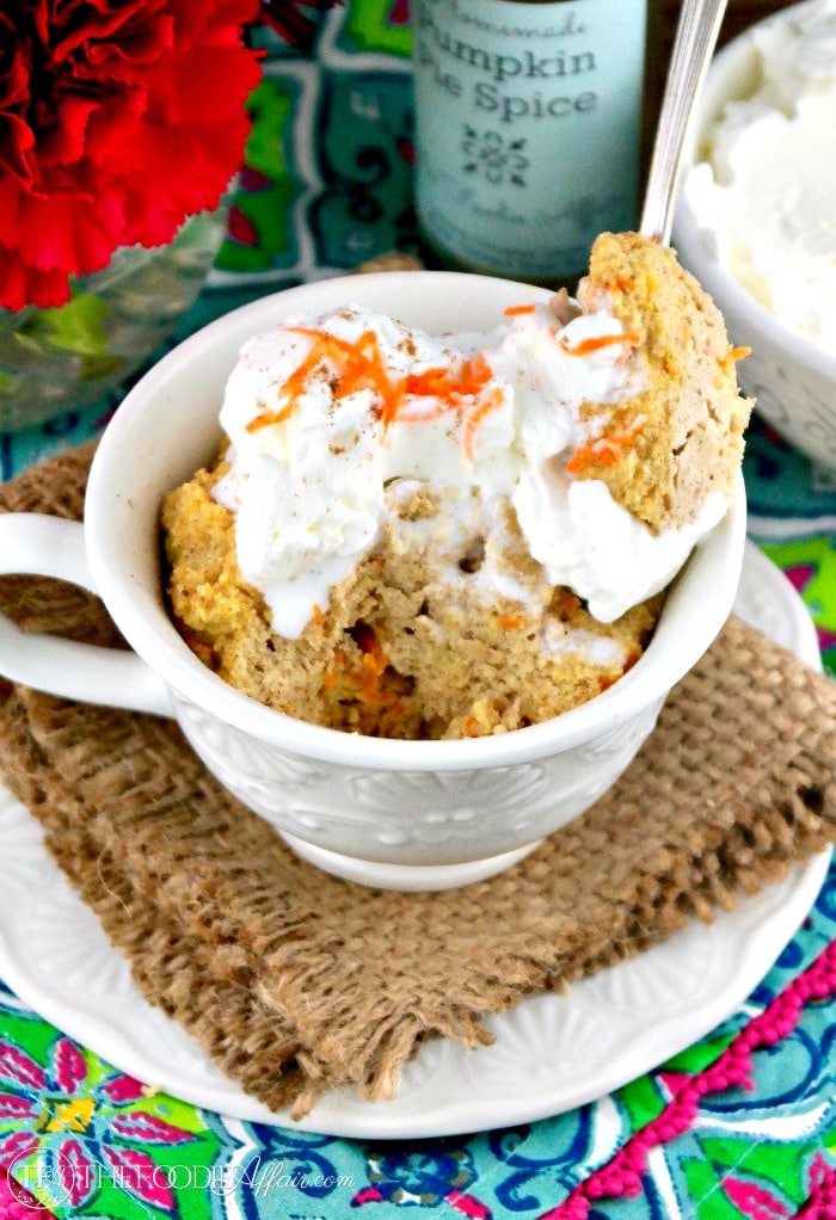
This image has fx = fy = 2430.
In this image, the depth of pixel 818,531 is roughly 18.5 inches.
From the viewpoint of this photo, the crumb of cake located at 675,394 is 14.0 inches away.
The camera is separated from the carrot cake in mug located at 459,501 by 14.3 inches.
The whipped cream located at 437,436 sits 14.1 inches from the camera.
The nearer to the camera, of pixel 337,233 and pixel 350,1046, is pixel 350,1046.
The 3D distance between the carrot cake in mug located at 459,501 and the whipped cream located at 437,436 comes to 0.4 inches.
